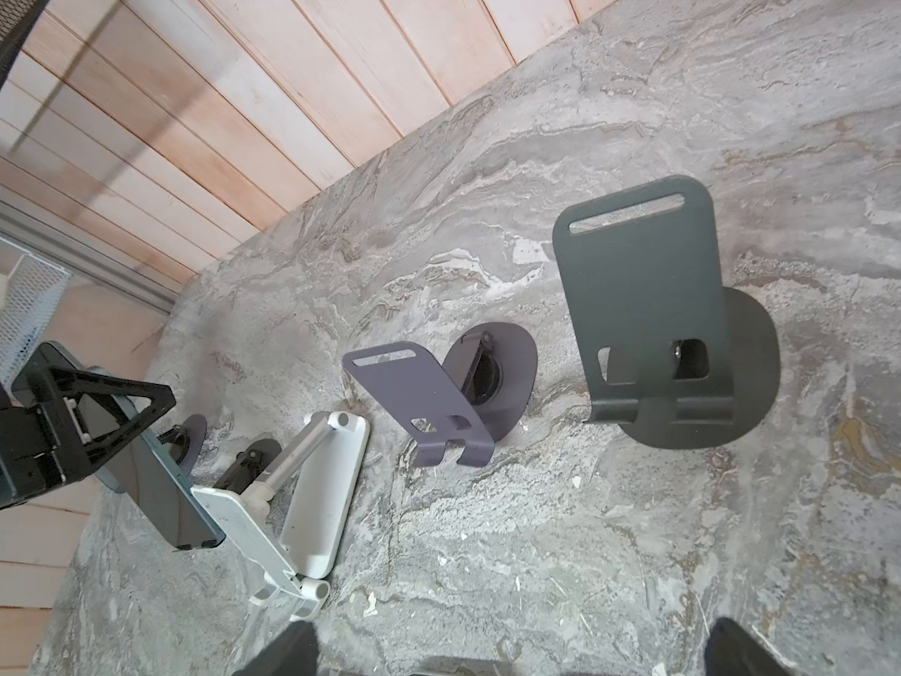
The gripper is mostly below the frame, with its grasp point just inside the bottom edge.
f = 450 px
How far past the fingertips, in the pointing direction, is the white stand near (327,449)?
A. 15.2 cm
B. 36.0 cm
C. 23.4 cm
C. 23.4 cm
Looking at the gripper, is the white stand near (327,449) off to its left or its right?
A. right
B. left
B. left
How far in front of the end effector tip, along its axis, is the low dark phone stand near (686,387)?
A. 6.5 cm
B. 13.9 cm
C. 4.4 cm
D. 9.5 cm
D. 9.5 cm
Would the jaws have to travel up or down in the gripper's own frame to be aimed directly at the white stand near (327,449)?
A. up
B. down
B. down
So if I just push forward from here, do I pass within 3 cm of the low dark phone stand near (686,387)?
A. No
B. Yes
A. No
